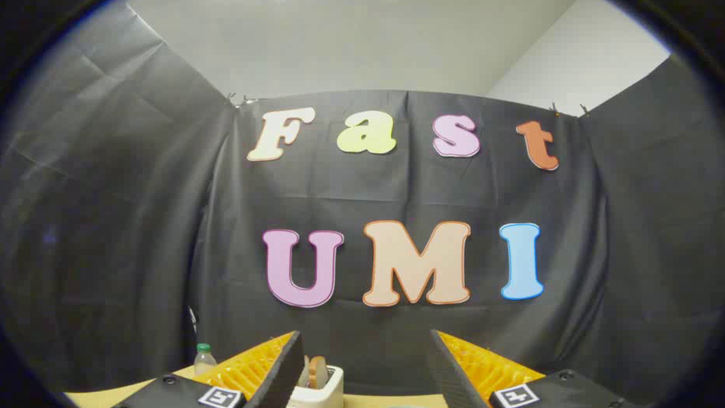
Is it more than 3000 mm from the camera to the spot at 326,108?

nope

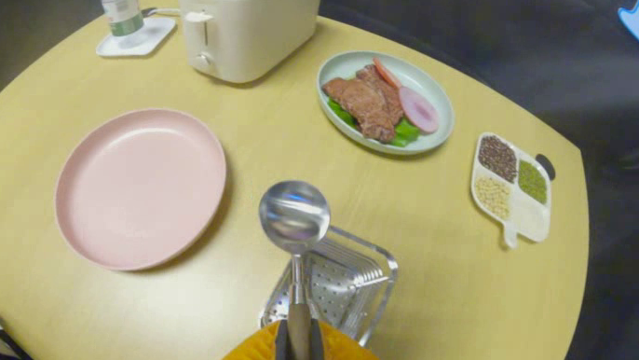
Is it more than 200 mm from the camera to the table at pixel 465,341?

yep

